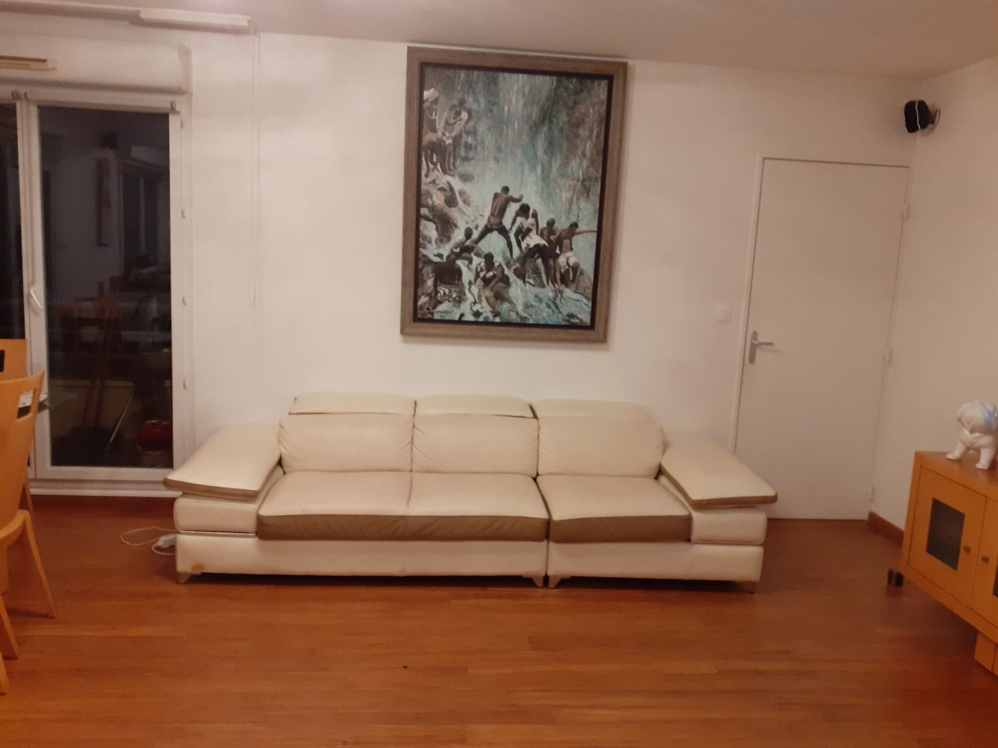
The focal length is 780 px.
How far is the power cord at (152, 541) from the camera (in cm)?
380.5
